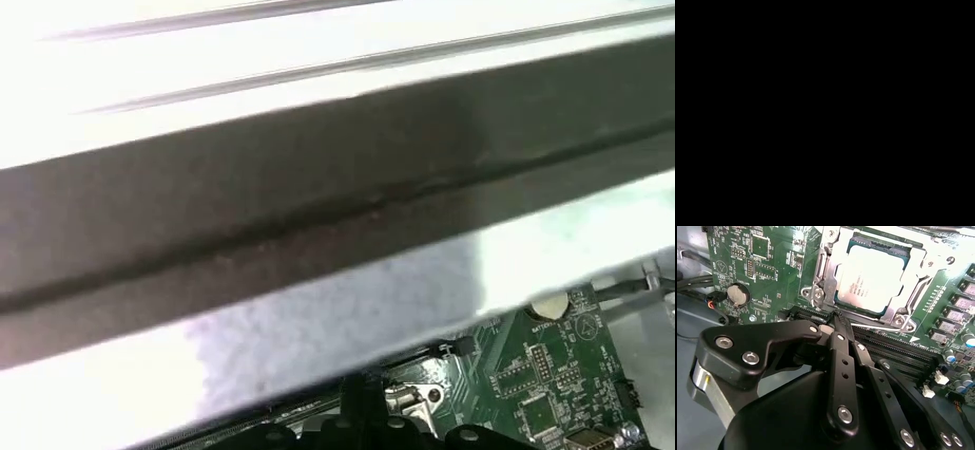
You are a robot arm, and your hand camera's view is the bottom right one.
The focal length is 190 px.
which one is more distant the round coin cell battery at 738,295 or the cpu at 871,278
round coin cell battery
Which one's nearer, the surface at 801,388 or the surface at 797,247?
surface at 801,388
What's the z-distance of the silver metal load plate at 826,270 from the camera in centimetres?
14.4
